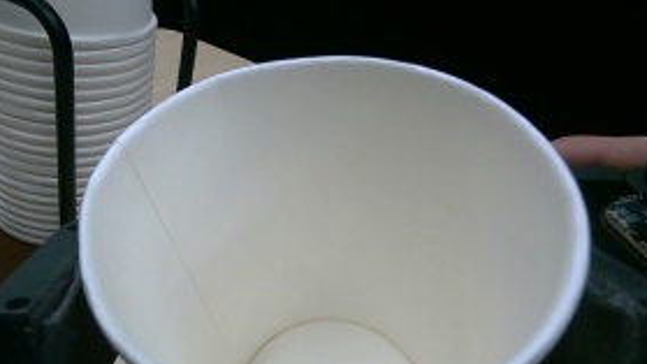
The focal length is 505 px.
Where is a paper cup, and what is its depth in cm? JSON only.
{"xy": [330, 274], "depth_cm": 12.5}
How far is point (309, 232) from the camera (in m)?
0.114
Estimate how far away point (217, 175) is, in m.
0.096
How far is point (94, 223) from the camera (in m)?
0.072
